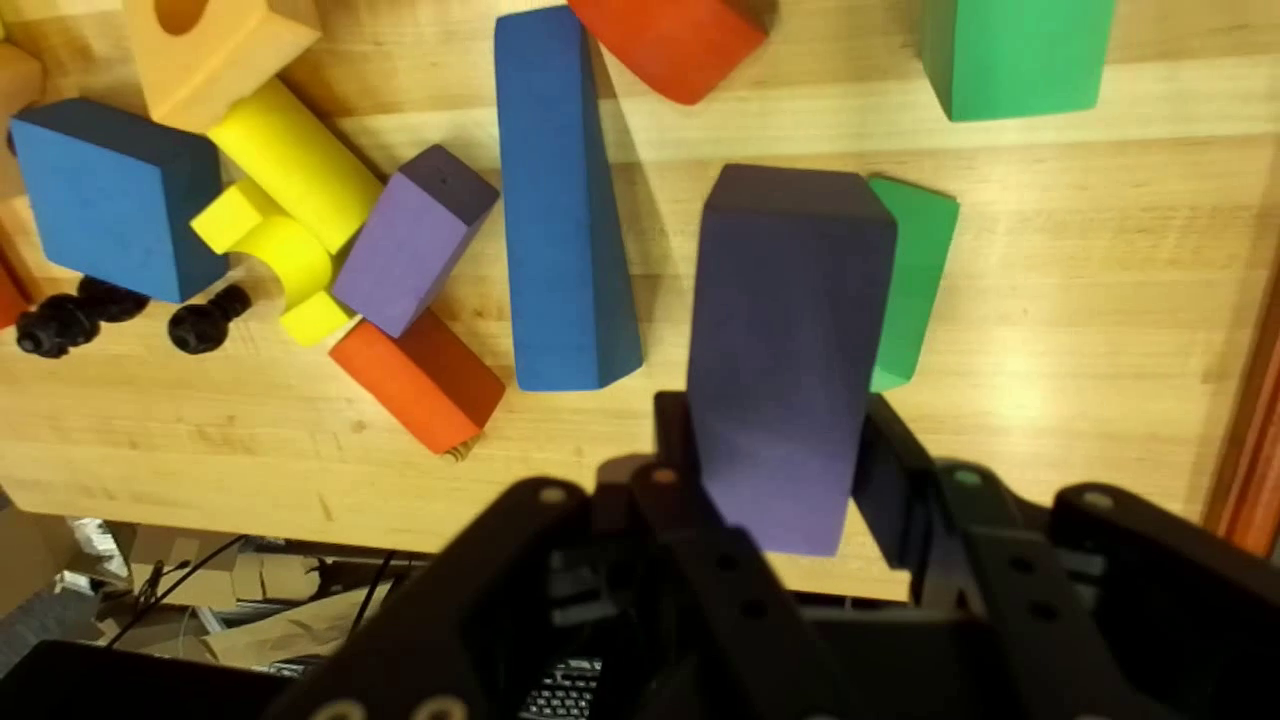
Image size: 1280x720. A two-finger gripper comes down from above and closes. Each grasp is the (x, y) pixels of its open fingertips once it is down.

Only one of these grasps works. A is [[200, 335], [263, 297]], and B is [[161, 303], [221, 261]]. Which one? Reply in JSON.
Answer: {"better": "A", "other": "slips"}

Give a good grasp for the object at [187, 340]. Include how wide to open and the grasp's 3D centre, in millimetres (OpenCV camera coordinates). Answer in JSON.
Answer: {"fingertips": [[216, 257], [231, 358]], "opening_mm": 65, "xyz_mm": [-220, -26, 387]}

